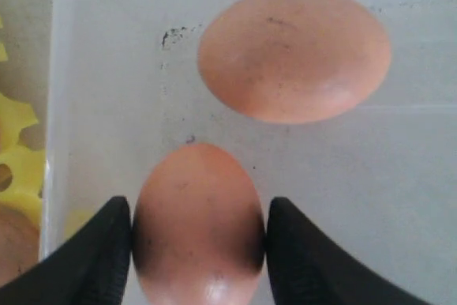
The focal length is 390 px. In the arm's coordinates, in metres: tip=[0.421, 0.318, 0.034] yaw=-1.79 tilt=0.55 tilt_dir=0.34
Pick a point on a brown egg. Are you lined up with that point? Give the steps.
Brown egg: pixel (199, 232)
Going straight down, the gripper lands at: (201, 224)
Error right in the image ≈ 0.004 m
Error up in the image ≈ 0.001 m
Image right, in the arm's axes = (cos(yaw), sin(yaw)) = (cos(-1.79), sin(-1.79)) = (-0.217, -0.976)
Image up, in the arm's axes = (-sin(yaw), cos(yaw)) = (0.976, -0.217)
Move = error right * image right + error up * image up = 0.004 * (-0.217, -0.976) + 0.001 * (0.976, -0.217) = (0.000, -0.004) m
Target = tip + move = (0.421, 0.318) + (0.000, -0.004) = (0.421, 0.314) m
Distance to move = sqrt(0.000^2 + (-0.004)^2) = 0.004 m
Lined up (within 0.02 m)? 0.004 < 0.02, so yes
